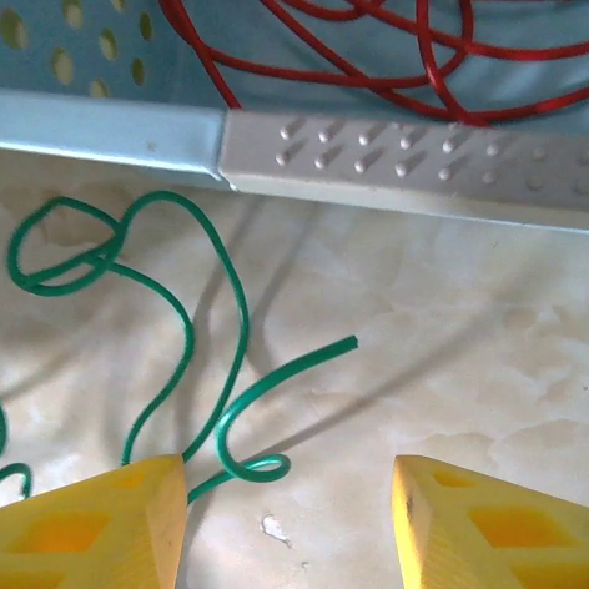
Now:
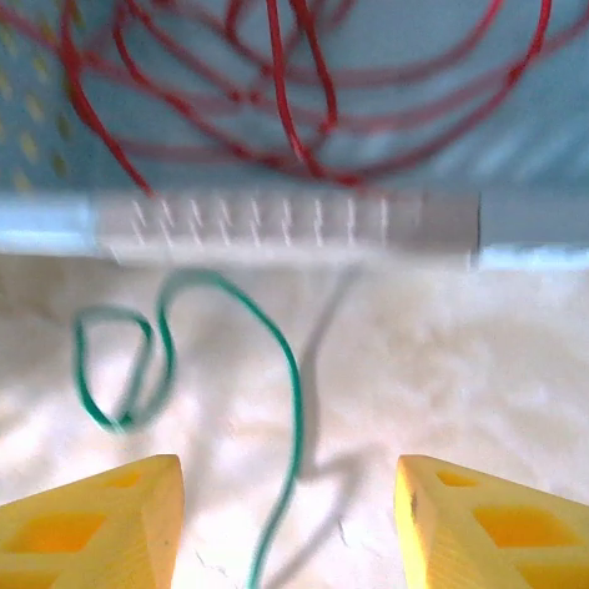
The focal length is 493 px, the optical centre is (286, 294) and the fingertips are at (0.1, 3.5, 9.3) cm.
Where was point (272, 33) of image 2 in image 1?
out of view
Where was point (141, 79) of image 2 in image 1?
out of view
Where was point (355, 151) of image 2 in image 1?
[488, 85]
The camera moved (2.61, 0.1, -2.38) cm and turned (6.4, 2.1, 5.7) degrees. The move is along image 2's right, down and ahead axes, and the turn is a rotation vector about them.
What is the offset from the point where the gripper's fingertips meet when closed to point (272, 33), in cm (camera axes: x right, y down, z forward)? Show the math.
Match in image 1: out of view, so can't triangulate
Depth by eye ≈ 17.9 cm
Right of the camera = (x − centre x) × depth / focal length = (272 − 286) × 17.9 / 493 = -0.5 cm
Down from the camera = (y − centre y) × depth / focal length = (33 − 294) × 17.9 / 493 = -9.5 cm
From the fingertips = (right, down, depth) − fingertips = (-0.5, -9.5, 17.9) − (0.1, 3.5, 9.3) = (-0.6, -13.0, 8.6) cm
Would closing now pinch that exact spot? no
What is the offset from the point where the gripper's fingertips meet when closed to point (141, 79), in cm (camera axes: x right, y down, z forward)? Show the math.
Match in image 1: out of view, so can't triangulate
Depth by eye ≈ 19.7 cm
Right of the camera = (x − centre x) × depth / focal length = (141 − 286) × 19.7 / 493 = -5.8 cm
Down from the camera = (y − centre y) × depth / focal length = (79 − 294) × 19.7 / 493 = -8.6 cm
From the fingertips = (right, down, depth) − fingertips = (-5.8, -8.6, 19.7) − (0.1, 3.5, 9.3) = (-5.9, -12.1, 10.4) cm
Would closing now pinch that exact spot? no
